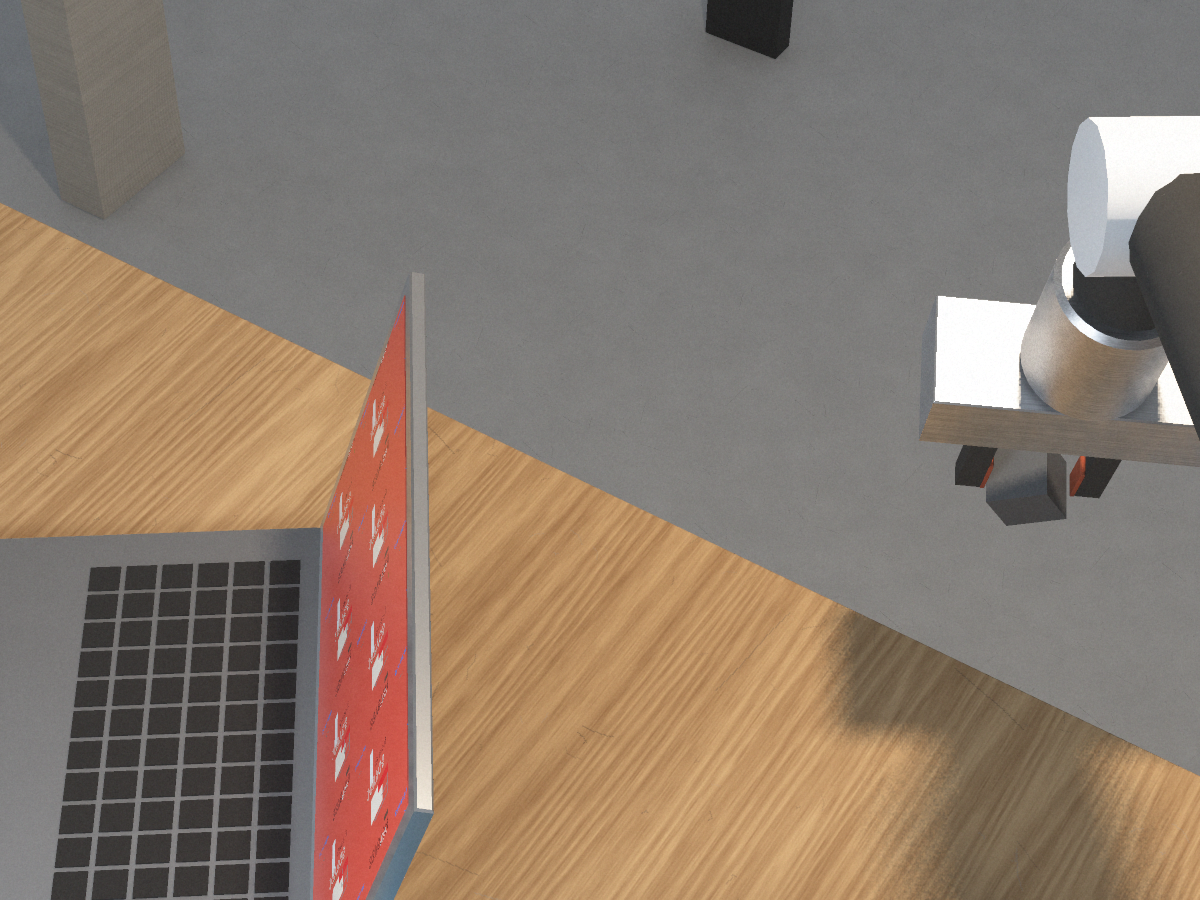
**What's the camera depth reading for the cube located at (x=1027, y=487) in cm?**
It's about 112.9 cm away.

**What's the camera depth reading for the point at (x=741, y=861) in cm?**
It's about 108.8 cm away.

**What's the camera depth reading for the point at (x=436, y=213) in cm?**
It's about 280.8 cm away.

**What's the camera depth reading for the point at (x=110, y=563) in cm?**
It's about 119.6 cm away.

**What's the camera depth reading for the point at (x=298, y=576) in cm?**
It's about 119.1 cm away.

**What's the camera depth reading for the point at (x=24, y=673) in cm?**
It's about 114.4 cm away.

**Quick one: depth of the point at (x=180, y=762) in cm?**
It's about 110.8 cm away.

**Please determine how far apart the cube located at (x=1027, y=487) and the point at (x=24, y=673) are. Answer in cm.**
My estimate is 51.8 cm.

